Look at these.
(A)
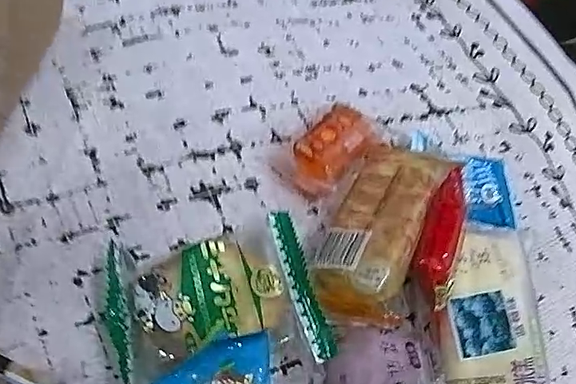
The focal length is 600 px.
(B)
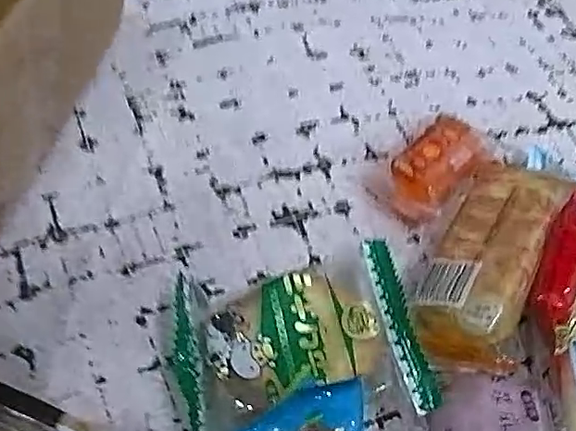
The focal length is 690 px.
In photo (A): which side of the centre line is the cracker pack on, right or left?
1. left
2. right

2. right

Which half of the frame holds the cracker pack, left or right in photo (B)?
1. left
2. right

2. right

